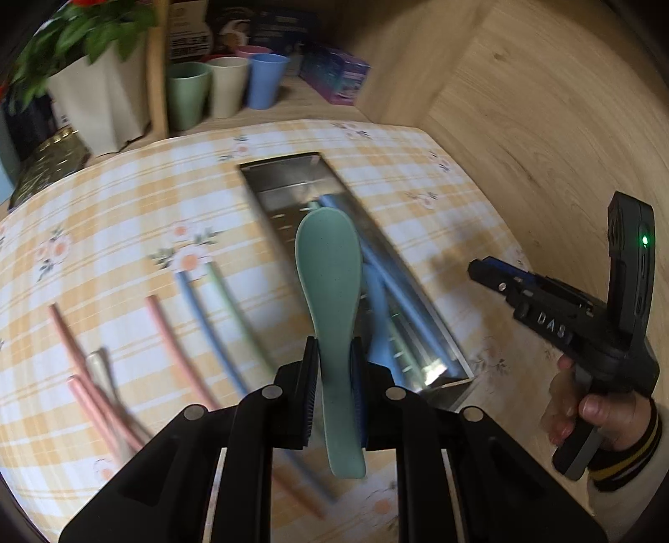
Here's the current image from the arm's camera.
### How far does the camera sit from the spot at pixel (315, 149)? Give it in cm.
It's 33.0 cm away.

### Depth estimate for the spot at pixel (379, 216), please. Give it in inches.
Roughly 11.8 in from the viewpoint.

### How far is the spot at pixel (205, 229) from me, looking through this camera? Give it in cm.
It's roughly 22.2 cm from the lens.

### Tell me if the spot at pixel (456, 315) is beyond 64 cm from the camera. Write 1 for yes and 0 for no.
0

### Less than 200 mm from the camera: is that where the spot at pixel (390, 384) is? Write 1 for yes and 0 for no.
1

